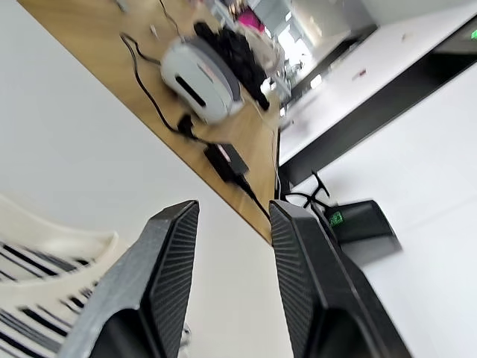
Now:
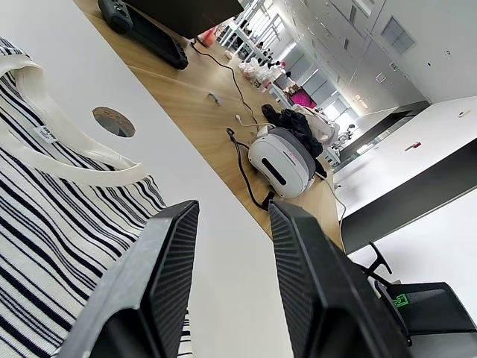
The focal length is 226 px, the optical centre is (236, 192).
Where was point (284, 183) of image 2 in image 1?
[203, 104]
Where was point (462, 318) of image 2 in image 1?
[383, 226]
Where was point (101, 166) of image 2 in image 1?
out of view
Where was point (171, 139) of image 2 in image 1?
[33, 46]
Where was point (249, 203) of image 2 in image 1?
[157, 126]
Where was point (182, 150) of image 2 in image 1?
[52, 59]
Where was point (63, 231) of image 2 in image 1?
out of view
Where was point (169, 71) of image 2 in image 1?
out of view
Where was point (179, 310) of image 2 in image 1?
on the gripper
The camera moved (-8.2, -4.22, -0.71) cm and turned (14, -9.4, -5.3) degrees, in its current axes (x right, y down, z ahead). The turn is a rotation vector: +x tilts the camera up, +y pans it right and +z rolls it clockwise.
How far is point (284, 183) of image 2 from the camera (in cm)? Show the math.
Same point in image 1: (203, 104)
Lens distortion: small
With the camera's turn undone = (203, 104) rotated by (-14, 9.4, 5.3) degrees = (247, 163)
Shift in x = 247 - 284 = -37 px
Pixels from centre = 247 - 236 = 11 px
Depth = (focal length * move right - pixels from centre * move ahead) / shift = (226 * (-8.2) - 11 * (-0.71)) / (-37) = (-1853.2 - (-7.81)) / (-37) = -1845.39 / (-37) = 49.9 cm
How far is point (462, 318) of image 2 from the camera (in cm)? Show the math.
Same point in image 1: (383, 226)
Lens distortion: too large to triangulate
Estimated depth ≈ 96.8 cm
